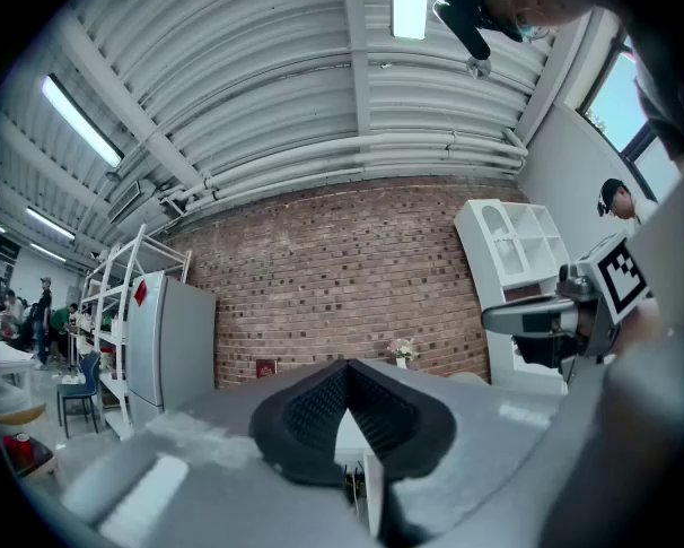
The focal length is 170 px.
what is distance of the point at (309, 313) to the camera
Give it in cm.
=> 119.6
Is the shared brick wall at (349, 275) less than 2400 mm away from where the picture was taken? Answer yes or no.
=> yes
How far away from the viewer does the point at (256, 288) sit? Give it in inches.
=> 51.3
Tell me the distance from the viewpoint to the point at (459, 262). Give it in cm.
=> 116.6
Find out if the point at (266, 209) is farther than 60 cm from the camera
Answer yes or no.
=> yes
